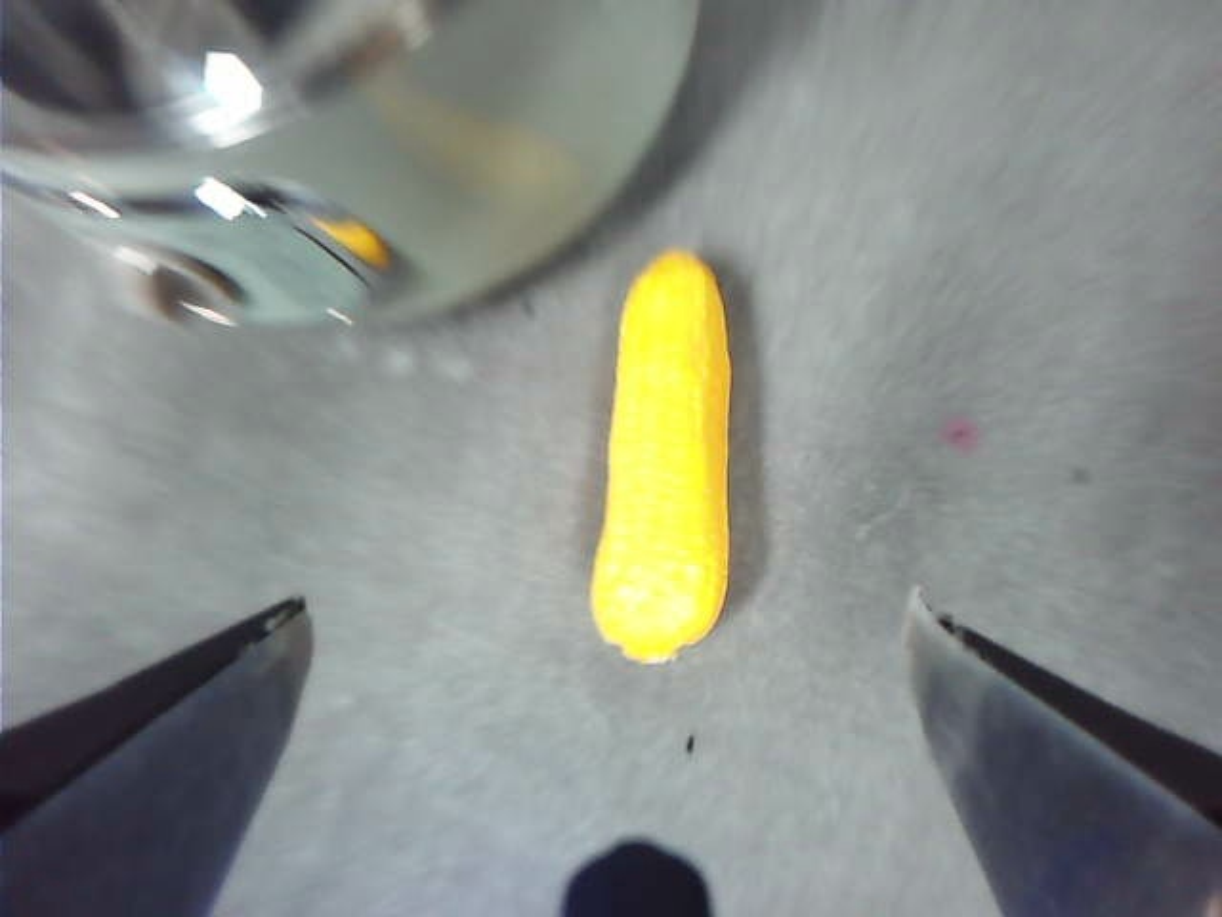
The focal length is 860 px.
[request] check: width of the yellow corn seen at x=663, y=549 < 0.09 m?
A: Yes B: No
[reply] A
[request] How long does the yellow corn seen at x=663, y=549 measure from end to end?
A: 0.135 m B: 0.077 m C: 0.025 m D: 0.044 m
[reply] A
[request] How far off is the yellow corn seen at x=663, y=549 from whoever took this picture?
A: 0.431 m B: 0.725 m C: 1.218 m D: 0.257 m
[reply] D
